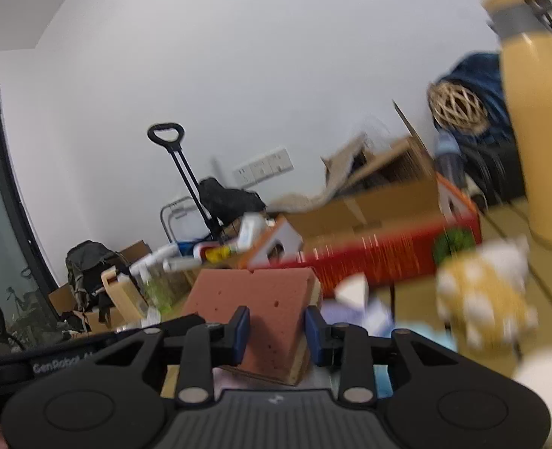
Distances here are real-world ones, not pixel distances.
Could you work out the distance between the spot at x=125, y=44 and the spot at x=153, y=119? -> 21 in.
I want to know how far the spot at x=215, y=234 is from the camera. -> 38 in.
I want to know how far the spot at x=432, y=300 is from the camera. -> 11 in.
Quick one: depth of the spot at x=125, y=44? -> 45 in.
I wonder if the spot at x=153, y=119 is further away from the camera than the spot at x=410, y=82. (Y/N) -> Y.
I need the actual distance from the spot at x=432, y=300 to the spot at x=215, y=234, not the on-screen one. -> 31 in.
